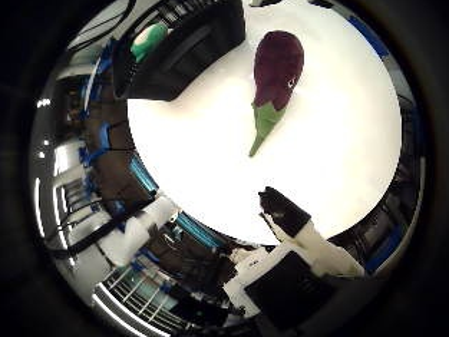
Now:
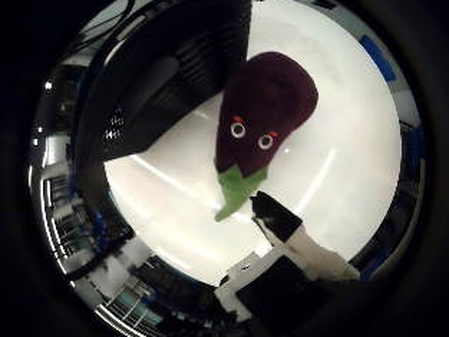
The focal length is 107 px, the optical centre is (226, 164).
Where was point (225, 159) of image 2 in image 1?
moved
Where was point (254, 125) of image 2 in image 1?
moved
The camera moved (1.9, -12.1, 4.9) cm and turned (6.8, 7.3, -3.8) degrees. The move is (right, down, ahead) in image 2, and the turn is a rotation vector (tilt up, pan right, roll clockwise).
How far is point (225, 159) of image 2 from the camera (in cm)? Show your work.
Same point in image 1: it moved, so can't triangulate
Depth by eye ≈ 10.7 cm
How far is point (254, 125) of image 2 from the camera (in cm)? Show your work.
Same point in image 1: it moved, so can't triangulate
Depth by eye ≈ 8.7 cm
